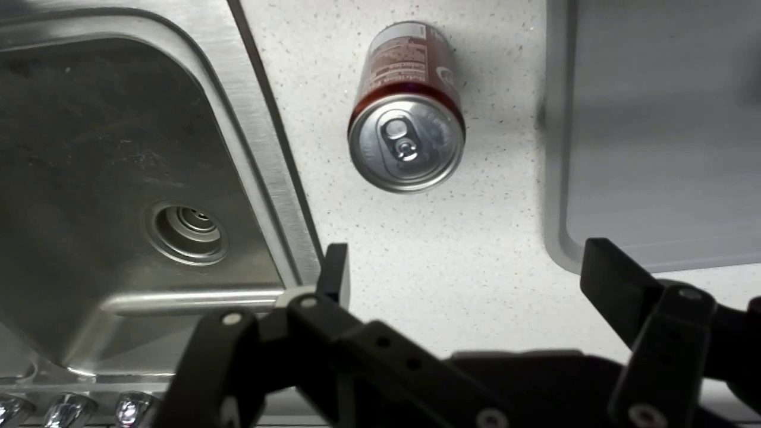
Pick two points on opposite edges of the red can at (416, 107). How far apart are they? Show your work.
Actual span ≈ 4.8 cm
Edge pixels: (354, 107), (459, 107)
Span in pixels = 459 - 354 = 105 px
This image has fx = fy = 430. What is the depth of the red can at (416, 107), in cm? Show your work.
Distance = focal length * actual span / span in pixels = 430 * 4.8 / 105 = 19.7 cm
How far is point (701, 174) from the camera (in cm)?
32.1
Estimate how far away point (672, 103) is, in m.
0.288
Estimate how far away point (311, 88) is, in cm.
29.8
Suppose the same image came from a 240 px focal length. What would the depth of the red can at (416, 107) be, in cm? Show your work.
Distance = focal length * actual span / span in pixels = 240 * 4.8 / 105 = 11.0 cm
